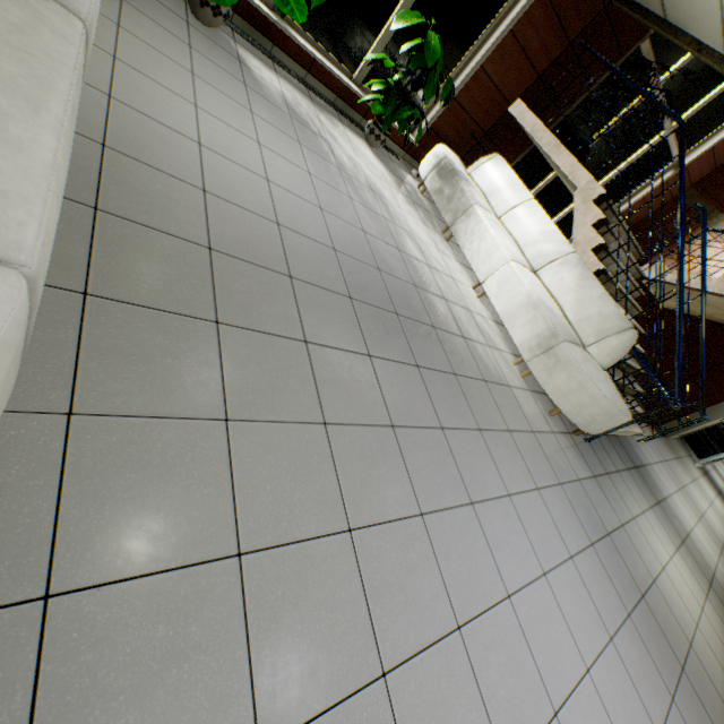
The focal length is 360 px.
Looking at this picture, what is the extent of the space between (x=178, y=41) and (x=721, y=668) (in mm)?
7373

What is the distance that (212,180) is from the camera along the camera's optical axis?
2281mm

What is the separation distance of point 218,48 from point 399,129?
2.28 meters

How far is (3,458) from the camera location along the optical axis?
98 cm

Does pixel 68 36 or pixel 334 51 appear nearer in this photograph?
pixel 68 36

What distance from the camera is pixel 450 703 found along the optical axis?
144 centimetres

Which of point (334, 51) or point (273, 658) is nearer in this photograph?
point (273, 658)

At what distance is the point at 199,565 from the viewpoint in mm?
1143

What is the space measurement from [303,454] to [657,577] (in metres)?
4.07

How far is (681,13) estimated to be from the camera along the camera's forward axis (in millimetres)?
4098

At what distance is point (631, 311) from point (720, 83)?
195 inches

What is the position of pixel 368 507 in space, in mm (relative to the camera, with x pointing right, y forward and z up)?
(29, 1698, -682)

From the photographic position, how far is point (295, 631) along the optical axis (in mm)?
1218

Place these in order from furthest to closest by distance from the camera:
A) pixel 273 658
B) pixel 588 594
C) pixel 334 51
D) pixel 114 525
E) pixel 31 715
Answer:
pixel 334 51 > pixel 588 594 > pixel 273 658 > pixel 114 525 > pixel 31 715

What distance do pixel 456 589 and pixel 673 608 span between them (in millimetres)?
3176

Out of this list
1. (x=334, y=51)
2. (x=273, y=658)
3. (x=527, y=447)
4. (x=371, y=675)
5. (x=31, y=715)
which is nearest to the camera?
(x=31, y=715)

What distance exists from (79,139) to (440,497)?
262cm

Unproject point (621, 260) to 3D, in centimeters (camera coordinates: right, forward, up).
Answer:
(411, 573, 160)

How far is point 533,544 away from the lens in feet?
7.98

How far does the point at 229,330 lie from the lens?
172 cm

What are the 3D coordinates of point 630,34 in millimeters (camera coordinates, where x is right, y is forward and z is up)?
(4044, 5449, 4930)

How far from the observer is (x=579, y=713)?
1.87 metres
